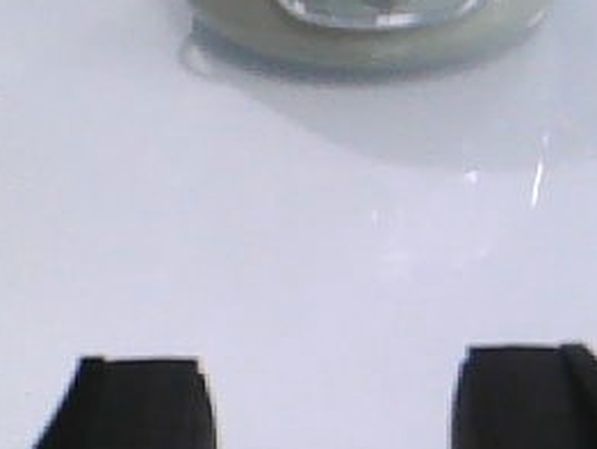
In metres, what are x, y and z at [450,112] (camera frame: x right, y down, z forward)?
(0.081, -0.060, 0.597)

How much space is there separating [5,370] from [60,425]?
369mm

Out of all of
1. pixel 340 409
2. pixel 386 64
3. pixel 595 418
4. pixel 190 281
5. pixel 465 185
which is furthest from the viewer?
pixel 386 64

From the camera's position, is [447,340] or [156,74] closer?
[447,340]

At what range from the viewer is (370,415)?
1.389 feet

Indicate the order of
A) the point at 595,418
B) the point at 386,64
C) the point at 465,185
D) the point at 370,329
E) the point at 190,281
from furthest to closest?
the point at 386,64, the point at 465,185, the point at 190,281, the point at 370,329, the point at 595,418

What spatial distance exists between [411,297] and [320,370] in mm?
57

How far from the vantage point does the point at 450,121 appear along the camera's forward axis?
1.932 feet

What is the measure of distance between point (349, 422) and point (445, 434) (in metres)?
0.035

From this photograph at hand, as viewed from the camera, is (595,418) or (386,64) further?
(386,64)

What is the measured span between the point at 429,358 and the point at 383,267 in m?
0.059

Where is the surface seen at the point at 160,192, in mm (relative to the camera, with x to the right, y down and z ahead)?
(-67, -16, 547)

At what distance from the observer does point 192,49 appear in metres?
0.661

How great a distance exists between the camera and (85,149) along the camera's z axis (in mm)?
579

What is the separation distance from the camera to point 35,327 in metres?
0.475

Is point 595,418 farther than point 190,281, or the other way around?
point 190,281

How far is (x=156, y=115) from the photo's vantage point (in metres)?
0.605

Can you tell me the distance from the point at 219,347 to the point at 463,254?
11.8cm

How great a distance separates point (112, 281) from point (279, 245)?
75 mm

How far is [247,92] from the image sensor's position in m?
0.619

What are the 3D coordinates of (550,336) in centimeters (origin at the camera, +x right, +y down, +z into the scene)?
(10.1, 4.5, 45.7)

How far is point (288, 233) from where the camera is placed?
515 mm

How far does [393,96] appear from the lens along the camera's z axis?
61.2 cm
